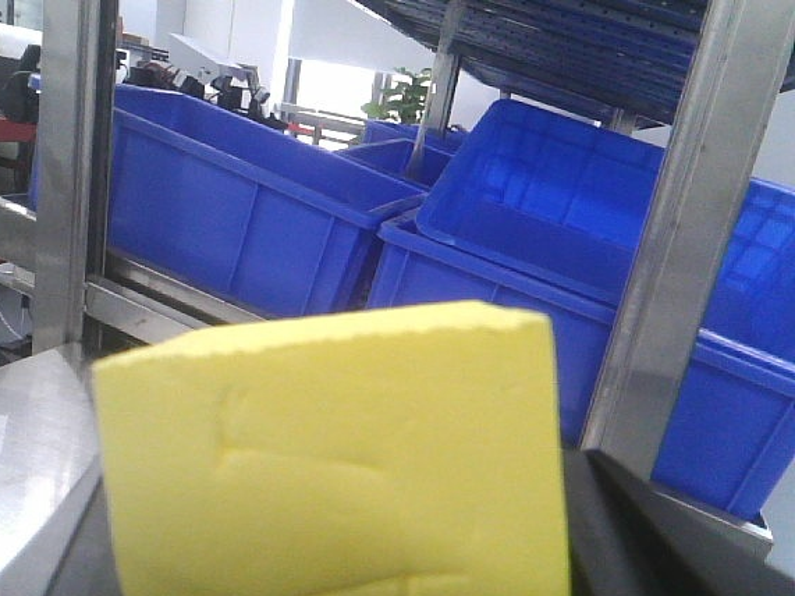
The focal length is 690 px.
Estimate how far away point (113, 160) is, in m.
0.824
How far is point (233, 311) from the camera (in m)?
0.783
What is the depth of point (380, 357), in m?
0.075
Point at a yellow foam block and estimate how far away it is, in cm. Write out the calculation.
Pixel: (336, 461)
Edge pixels: (108, 513), (561, 481)
Apparent size = √((561 − 108)² + (513 − 481)²) = 454 px
Physical size ≈ 5.2 cm
Depth = focal length × physical size ÷ apparent size = 690 × 5.2 ÷ 454 = 7.9 cm
